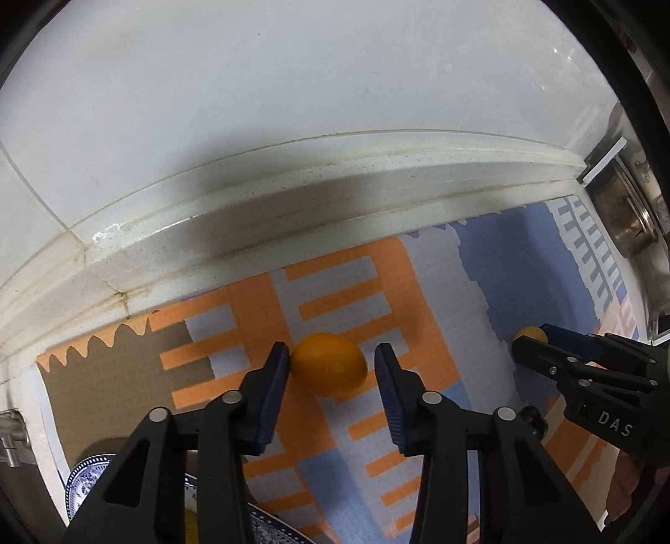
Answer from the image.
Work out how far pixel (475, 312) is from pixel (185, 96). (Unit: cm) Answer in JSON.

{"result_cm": 20.4}

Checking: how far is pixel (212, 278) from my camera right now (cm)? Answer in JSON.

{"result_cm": 14.3}

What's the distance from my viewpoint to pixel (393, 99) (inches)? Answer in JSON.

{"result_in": 4.3}

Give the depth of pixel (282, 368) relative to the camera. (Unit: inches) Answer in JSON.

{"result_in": 4.1}

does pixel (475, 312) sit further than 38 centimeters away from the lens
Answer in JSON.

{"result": false}

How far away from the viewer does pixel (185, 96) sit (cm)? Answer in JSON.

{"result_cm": 6.8}

